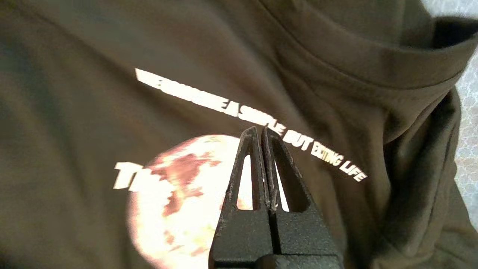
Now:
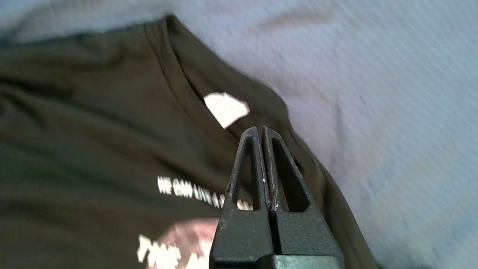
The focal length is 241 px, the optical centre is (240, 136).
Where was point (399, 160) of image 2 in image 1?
out of view
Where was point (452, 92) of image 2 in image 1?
out of view
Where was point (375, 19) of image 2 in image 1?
out of view
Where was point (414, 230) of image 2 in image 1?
out of view
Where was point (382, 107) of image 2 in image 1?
out of view
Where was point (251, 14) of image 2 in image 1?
out of view
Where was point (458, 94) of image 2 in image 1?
out of view
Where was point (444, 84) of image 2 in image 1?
out of view
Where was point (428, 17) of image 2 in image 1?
out of view
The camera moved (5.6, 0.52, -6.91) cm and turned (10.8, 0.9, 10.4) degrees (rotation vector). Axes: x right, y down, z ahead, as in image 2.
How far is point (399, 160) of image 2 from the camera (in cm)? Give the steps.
Match in image 1: out of view, so can't triangulate
Depth ≈ 23.8 cm
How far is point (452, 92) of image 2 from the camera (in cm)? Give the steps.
Match in image 1: out of view, so can't triangulate
Depth ≈ 23.2 cm
